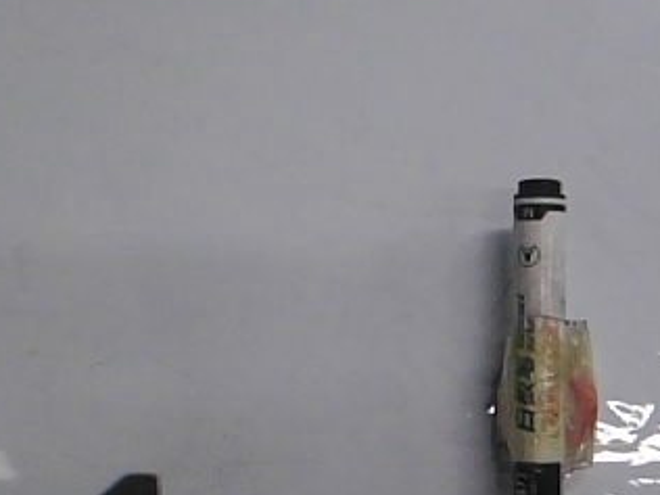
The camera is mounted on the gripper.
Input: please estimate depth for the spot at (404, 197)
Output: 321 mm
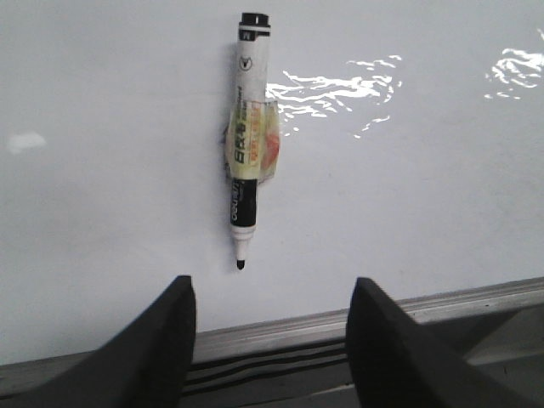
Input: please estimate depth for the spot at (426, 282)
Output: 275 mm
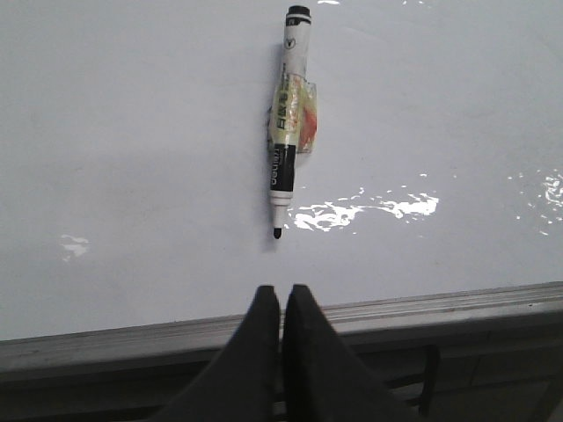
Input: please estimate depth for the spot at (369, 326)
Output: 278 mm
